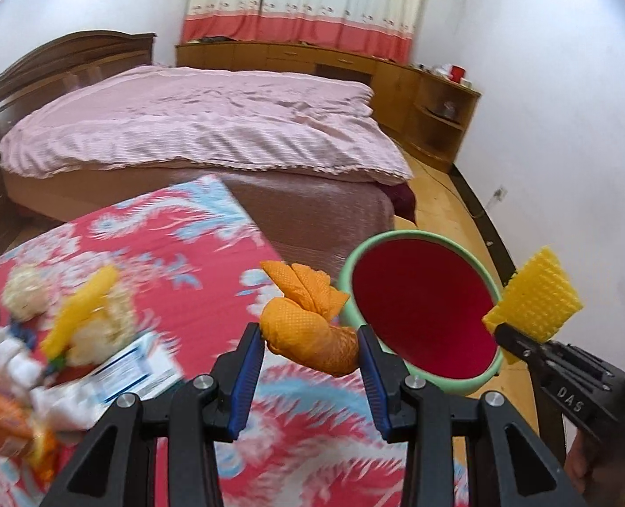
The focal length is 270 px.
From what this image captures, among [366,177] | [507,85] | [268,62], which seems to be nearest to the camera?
[366,177]

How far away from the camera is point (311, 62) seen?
2326 mm

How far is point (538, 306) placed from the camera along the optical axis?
146 mm

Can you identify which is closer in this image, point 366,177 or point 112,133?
point 366,177

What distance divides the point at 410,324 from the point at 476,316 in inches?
6.01

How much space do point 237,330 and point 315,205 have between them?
1.554 ft

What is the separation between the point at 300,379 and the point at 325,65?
2.979 meters

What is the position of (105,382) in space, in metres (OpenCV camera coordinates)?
(-0.155, 0.094, 0.142)

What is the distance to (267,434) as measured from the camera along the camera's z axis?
0.528 ft

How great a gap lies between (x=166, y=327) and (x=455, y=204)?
6.386 ft

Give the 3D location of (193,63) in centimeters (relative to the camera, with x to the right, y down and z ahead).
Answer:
(-137.4, -221.2, 235.8)

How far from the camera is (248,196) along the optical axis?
656 mm

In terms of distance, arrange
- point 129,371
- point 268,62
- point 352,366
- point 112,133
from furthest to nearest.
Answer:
point 268,62 > point 112,133 > point 129,371 > point 352,366

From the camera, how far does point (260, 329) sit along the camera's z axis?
11.1 centimetres

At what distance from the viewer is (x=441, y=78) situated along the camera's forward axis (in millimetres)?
1808

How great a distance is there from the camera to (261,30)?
226.7cm

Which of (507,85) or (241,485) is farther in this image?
(507,85)

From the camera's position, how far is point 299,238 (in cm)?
70.9

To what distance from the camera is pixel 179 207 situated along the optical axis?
0.335m

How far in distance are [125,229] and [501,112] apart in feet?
6.730

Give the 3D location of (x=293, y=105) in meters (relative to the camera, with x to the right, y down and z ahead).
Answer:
(-0.072, -0.570, 0.935)

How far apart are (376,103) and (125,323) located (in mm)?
2899

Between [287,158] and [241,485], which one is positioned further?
[287,158]
